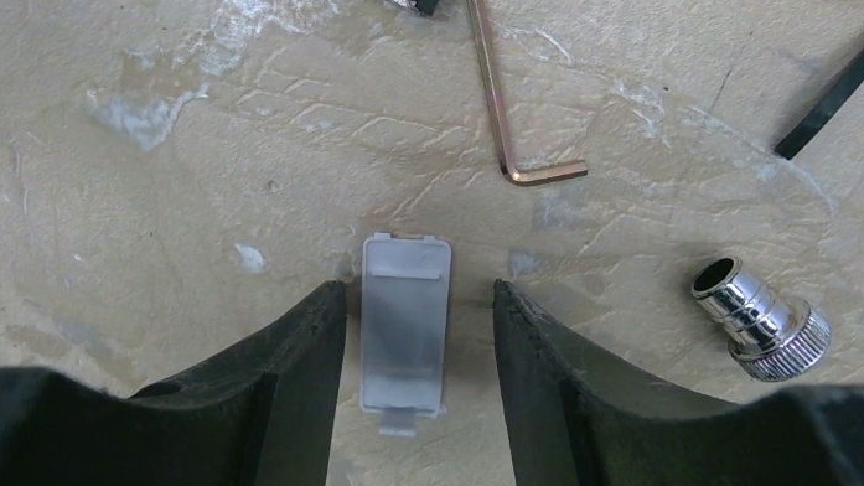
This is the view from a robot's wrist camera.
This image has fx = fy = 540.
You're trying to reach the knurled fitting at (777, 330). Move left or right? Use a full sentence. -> The knurled fitting at (777, 330) is positioned to the gripper's right.
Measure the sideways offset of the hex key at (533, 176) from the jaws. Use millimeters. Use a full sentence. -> Centering the tool tip on the hex key at (533, 176) calls for a sideways translation of 30 mm to the right.
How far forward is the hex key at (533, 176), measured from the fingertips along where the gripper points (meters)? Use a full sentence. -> Looking down the gripper's axis, the fingertips are behind the hex key at (533, 176) by 0.017 m.
